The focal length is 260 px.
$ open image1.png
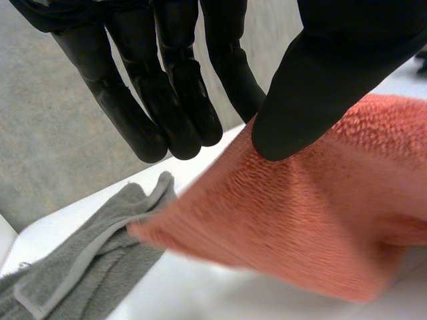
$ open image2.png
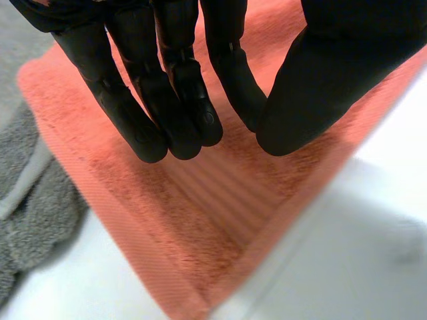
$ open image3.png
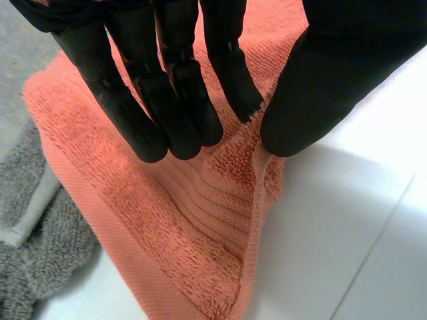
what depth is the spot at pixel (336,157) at about 116 millimetres
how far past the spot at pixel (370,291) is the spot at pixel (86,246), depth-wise about 79 millimetres
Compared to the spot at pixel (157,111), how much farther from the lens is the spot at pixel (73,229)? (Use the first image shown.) about 401 millimetres
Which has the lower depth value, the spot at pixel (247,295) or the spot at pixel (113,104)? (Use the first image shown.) the spot at pixel (113,104)
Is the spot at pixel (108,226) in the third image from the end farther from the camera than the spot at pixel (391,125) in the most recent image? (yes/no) yes
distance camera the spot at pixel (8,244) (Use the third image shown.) about 163 millimetres
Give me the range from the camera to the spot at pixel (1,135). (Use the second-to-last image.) about 202 millimetres
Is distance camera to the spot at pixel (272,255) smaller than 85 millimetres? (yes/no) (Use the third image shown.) no
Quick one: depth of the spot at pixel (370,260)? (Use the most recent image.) about 92 millimetres
